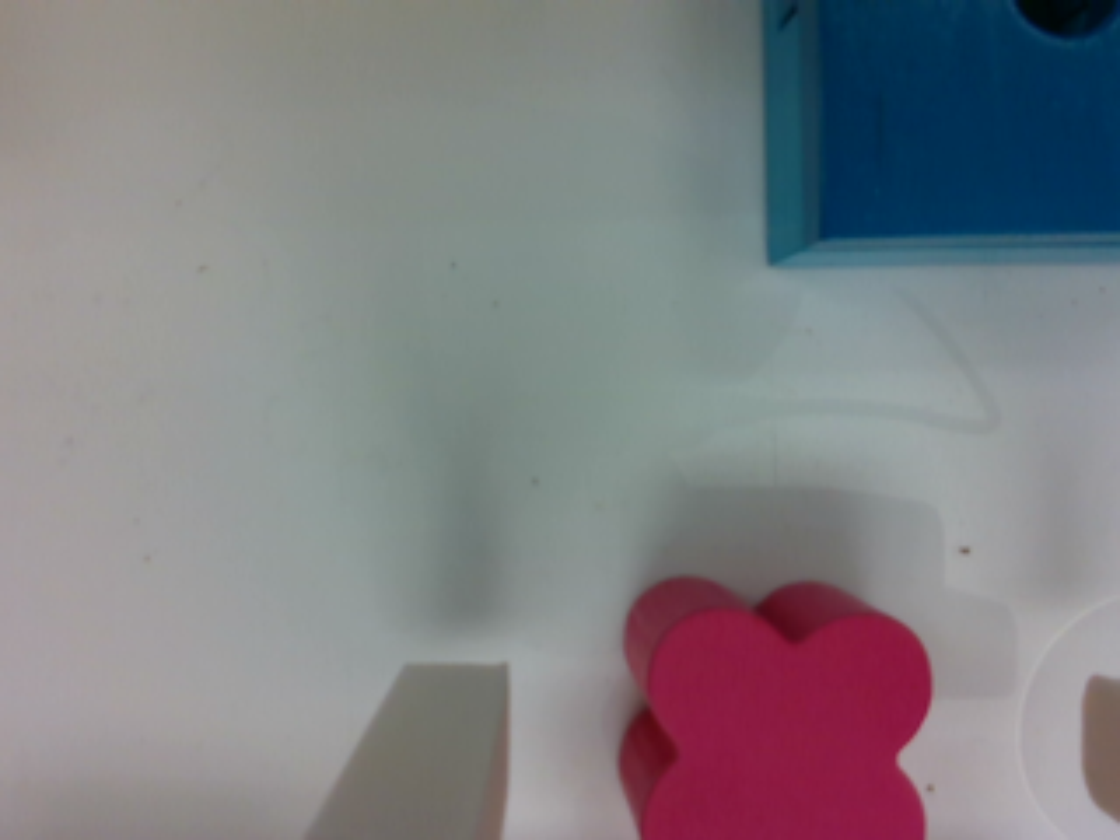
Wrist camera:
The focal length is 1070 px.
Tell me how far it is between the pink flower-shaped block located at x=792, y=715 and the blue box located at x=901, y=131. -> 8cm
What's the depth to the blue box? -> 14cm
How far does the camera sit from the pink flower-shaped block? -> 15cm
